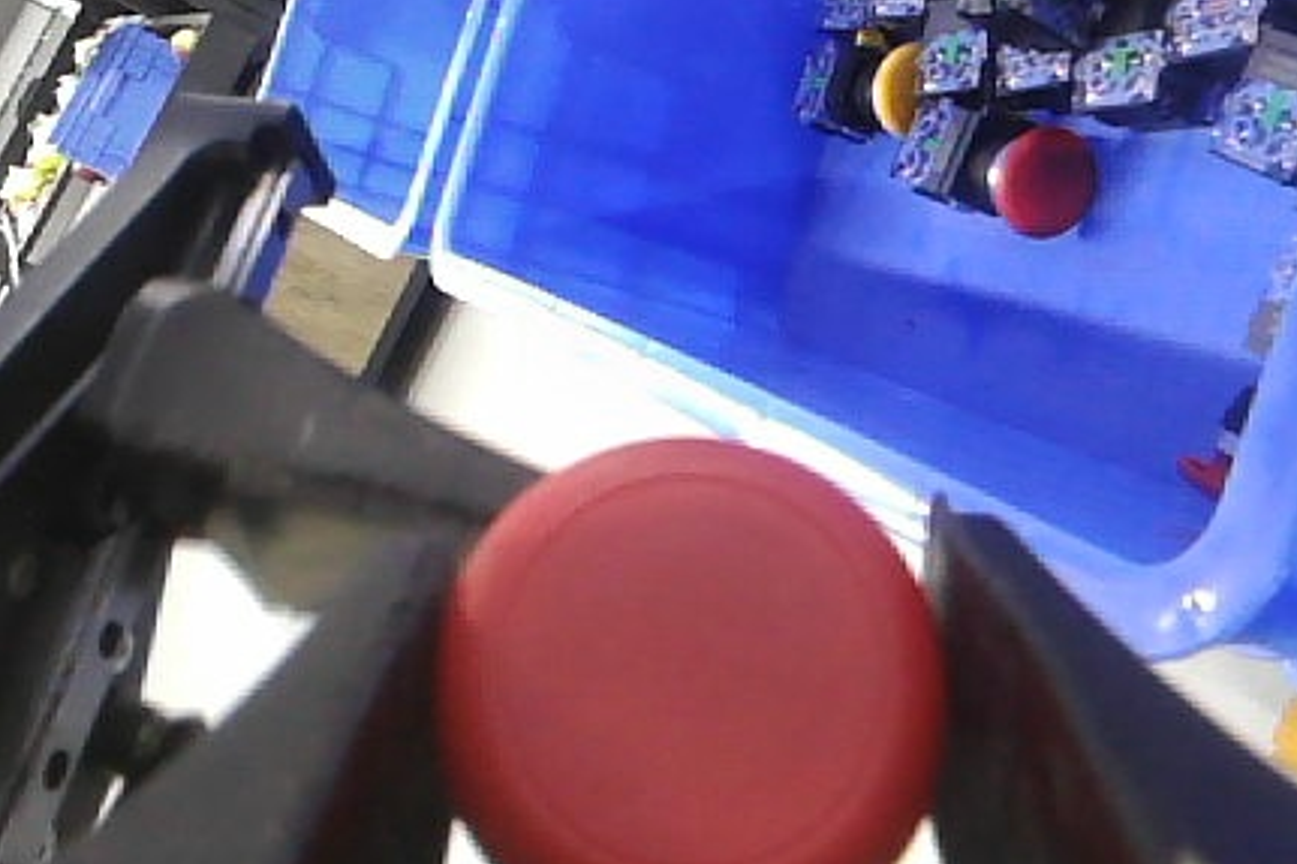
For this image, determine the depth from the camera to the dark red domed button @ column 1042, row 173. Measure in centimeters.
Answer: 50.2 centimeters
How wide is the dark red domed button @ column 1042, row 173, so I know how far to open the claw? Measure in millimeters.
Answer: 36 millimeters
